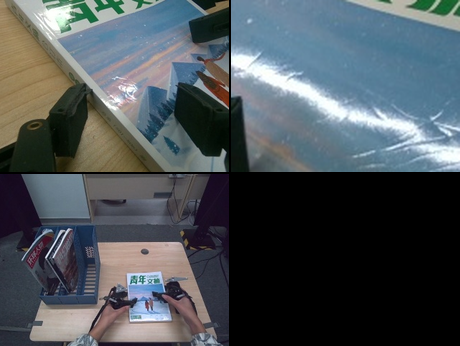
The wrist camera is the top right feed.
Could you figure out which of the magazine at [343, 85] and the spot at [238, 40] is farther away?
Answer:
The spot at [238, 40]
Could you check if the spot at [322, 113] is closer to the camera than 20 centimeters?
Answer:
Yes
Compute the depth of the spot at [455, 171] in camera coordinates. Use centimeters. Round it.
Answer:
8 centimeters
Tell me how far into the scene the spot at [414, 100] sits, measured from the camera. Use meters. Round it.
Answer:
0.09 meters
